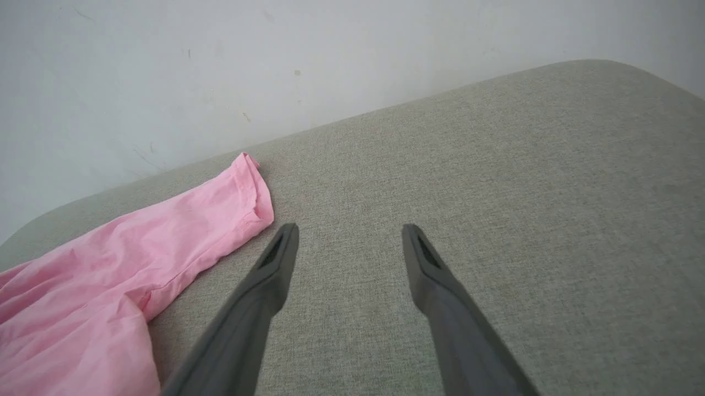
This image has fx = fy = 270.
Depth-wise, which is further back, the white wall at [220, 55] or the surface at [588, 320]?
The white wall at [220, 55].
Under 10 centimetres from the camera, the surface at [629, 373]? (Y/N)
N.
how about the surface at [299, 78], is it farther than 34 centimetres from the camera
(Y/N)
Y.
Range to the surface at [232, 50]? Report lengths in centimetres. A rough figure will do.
43 centimetres.
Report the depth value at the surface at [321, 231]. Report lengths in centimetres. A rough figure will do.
23 centimetres.
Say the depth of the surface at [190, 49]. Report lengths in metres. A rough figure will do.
0.42 metres.
